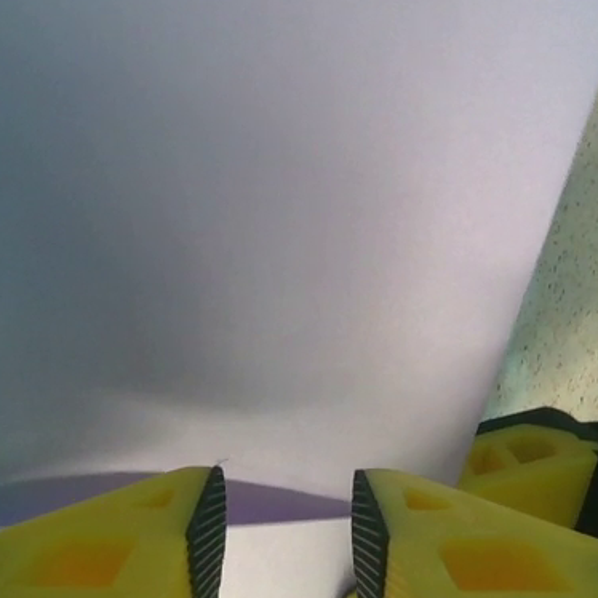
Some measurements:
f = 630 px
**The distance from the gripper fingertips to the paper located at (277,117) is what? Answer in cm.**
6.5

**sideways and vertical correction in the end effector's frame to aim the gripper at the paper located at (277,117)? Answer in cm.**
left 0.3 / up 4.6

